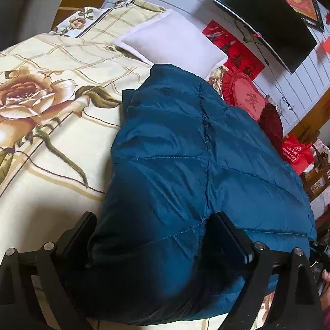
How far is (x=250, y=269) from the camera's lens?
0.184ft

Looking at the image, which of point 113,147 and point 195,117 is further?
point 195,117

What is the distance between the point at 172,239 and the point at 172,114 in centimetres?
11.2

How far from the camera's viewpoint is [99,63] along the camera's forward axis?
292mm

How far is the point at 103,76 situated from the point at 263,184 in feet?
0.979

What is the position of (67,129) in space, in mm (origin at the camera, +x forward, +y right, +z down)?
(144, -106, -40)

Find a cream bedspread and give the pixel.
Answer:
(41, 157)

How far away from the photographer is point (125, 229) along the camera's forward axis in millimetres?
81

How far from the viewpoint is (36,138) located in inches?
4.41

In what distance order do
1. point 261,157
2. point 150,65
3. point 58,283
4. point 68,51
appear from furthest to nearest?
point 150,65, point 68,51, point 261,157, point 58,283

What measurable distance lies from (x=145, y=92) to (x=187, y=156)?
91 mm

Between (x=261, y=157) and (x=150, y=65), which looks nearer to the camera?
(x=261, y=157)

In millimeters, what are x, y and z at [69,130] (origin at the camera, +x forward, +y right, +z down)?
(144, -104, -39)

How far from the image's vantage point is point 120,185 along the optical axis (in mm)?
97

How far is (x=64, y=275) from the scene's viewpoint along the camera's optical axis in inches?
2.02

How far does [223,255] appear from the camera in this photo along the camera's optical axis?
0.085 m

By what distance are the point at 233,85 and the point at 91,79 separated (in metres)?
0.910

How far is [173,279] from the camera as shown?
0.071 metres

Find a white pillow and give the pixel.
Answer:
[176, 42]
